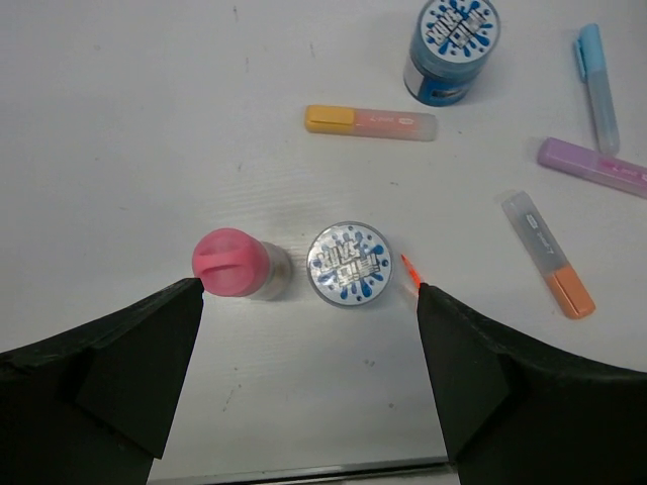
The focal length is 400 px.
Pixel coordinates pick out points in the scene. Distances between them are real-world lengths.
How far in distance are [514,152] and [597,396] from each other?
351 mm

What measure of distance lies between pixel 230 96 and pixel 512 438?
0.373 metres

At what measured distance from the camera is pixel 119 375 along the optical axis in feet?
0.298

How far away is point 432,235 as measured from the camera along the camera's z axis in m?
0.352

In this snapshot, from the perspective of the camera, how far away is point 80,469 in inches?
3.13

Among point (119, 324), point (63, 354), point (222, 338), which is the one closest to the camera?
point (63, 354)

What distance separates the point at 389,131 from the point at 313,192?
8.7cm

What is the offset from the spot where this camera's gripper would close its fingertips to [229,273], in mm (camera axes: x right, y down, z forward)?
(-48, -1, 80)

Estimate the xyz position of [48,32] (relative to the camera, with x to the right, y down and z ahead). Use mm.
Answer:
(-277, -214, 394)

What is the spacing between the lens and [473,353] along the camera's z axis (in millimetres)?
91

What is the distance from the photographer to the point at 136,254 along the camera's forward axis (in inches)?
14.32

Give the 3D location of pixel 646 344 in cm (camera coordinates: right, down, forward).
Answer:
(27.3, 8.3, 33.2)

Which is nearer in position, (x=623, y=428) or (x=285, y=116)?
(x=623, y=428)

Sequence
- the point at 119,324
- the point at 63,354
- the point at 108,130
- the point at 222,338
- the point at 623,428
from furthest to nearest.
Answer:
the point at 108,130
the point at 222,338
the point at 119,324
the point at 63,354
the point at 623,428

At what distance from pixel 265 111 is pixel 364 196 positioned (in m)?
0.124

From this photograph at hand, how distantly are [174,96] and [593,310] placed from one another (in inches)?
16.63

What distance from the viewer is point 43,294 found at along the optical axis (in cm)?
36.4

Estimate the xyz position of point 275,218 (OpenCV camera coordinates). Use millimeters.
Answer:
(-44, -25, 361)

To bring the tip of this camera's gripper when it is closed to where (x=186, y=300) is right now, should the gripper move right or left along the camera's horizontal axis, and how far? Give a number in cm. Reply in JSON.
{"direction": "left", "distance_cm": 4.0}

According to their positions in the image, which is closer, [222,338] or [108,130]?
[222,338]

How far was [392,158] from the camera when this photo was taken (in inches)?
14.23

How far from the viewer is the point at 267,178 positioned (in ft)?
1.199

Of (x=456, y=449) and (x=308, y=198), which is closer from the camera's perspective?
(x=456, y=449)

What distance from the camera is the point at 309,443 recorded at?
338 millimetres

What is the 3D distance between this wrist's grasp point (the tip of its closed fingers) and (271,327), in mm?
212

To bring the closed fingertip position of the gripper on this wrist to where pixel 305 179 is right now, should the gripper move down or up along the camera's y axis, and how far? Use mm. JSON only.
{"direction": "up", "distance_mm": 78}

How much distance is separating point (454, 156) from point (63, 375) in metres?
0.348
